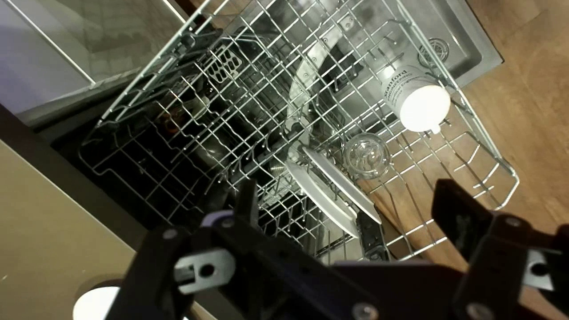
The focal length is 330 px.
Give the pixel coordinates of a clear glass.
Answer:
(366, 156)

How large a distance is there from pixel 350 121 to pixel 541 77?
2.984ft

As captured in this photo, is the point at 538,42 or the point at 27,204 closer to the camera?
the point at 27,204

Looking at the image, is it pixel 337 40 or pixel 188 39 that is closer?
pixel 188 39

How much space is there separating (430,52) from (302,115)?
0.280 meters

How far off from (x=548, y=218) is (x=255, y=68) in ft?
4.605

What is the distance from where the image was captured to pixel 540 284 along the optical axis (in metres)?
0.115

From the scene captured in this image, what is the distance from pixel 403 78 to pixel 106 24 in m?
0.619

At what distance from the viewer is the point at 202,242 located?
113 millimetres

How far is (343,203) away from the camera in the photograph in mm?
644

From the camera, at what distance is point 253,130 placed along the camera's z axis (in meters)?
0.704

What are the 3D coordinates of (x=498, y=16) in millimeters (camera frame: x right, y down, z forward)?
(685, -468, 1056)

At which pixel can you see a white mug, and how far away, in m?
(424, 106), 0.517 m

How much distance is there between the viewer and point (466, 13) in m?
0.853

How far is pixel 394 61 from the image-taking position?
0.569 m

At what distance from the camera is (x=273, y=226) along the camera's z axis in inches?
31.14

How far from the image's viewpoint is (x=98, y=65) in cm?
60.6

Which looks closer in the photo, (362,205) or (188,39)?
(188,39)

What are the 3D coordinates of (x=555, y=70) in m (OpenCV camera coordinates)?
(0.907, -0.307, 1.101)
